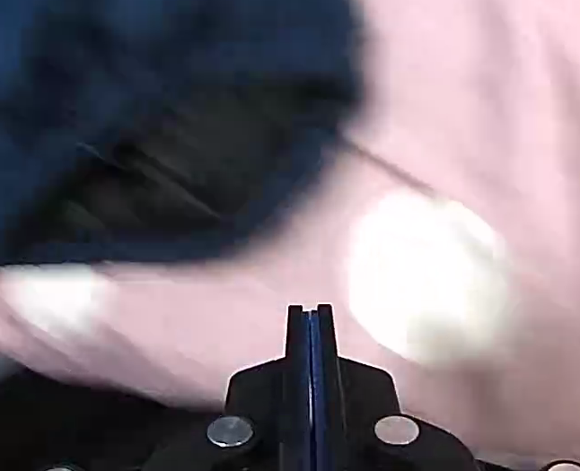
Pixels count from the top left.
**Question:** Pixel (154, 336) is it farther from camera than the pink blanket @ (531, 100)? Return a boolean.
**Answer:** True

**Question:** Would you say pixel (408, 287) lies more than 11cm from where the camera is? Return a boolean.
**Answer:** True

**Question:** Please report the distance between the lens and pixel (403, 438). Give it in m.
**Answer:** 0.079m

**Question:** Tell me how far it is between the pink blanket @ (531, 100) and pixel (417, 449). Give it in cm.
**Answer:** 15.8cm

